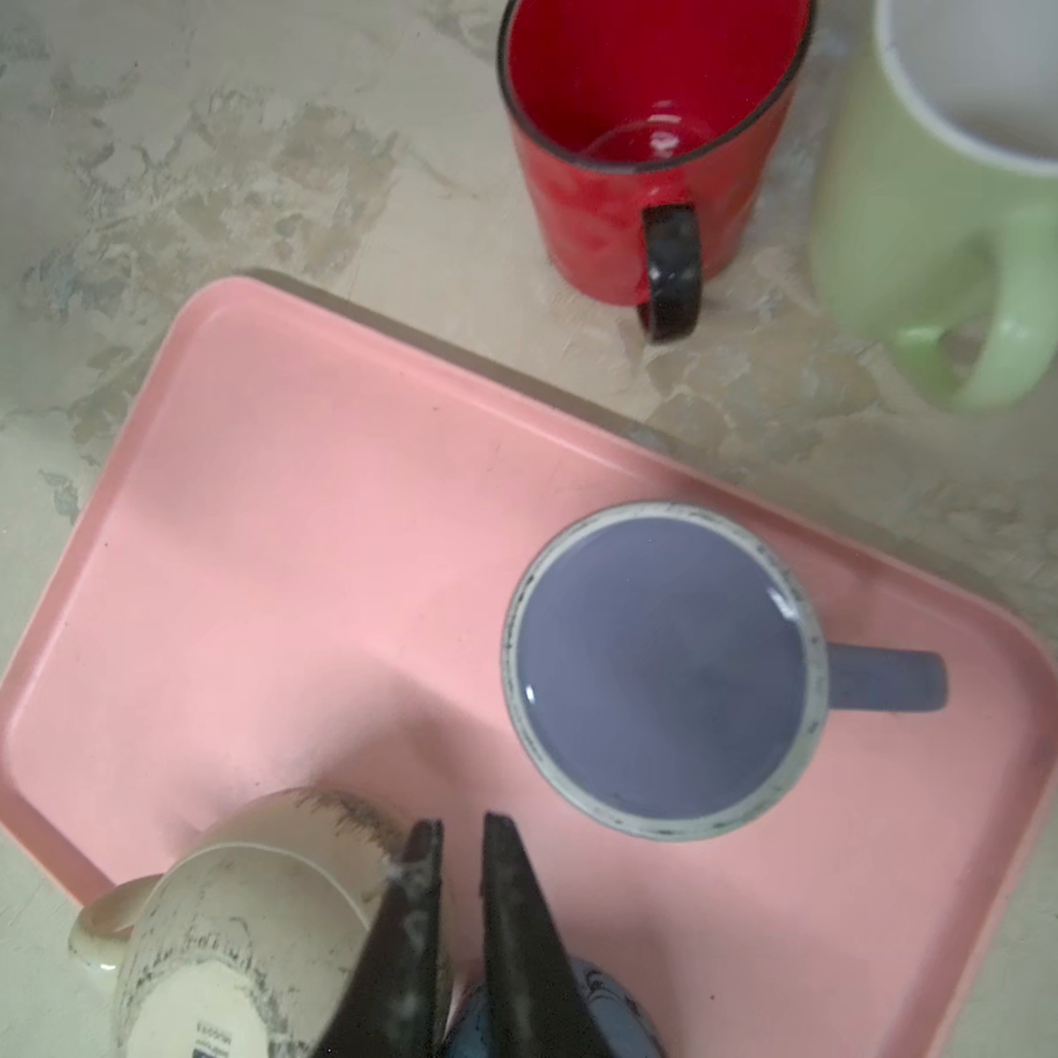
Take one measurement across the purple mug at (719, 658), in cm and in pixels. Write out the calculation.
Physical size ≈ 6.9 cm
Edge pixels: (608, 827), (781, 567)
Size in pixels = √((781 - 608)² + (827 - 567)²) = 312 px
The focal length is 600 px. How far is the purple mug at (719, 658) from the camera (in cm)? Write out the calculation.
Depth = focal length · physical size / size in pixels = 600 · 6.9 / 312 = 13.3 cm
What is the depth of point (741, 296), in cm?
23.6
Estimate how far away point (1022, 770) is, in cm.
18.5
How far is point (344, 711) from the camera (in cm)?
25.2
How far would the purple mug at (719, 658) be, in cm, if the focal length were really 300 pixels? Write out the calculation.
Depth = focal length · physical size / size in pixels = 300 · 6.9 / 312 = 6.6 cm
